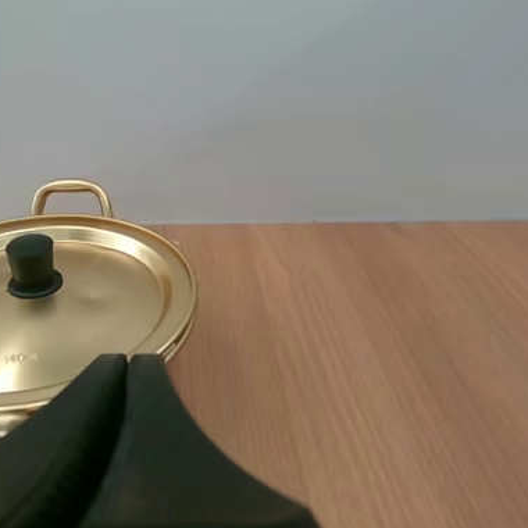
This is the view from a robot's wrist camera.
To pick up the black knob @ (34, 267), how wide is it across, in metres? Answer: 0.020
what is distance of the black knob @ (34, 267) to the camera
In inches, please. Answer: 10.2
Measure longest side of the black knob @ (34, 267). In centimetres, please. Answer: 3.2
